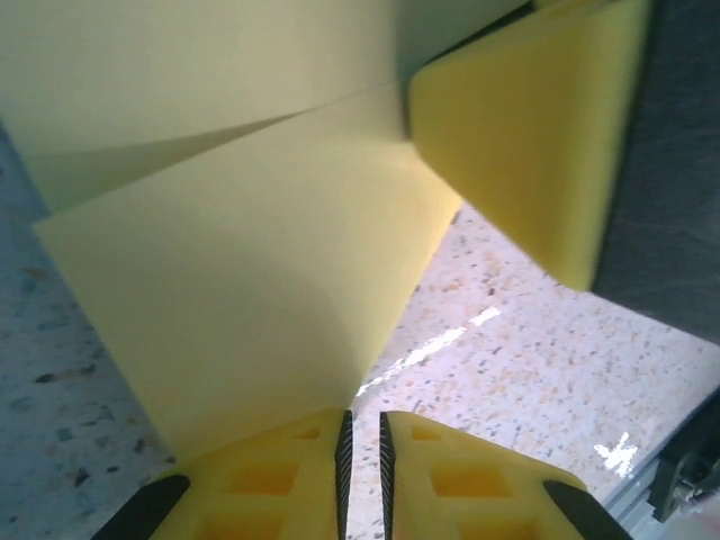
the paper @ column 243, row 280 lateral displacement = left: 2.0 centimeters
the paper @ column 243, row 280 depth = 7.2 centimeters
